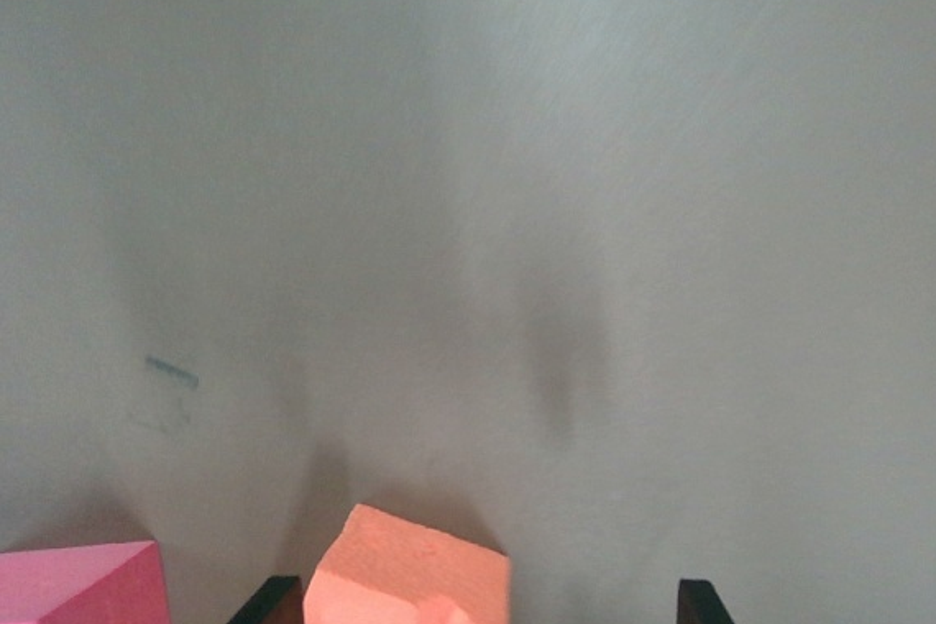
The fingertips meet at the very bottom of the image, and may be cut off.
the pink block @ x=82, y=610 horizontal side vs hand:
left
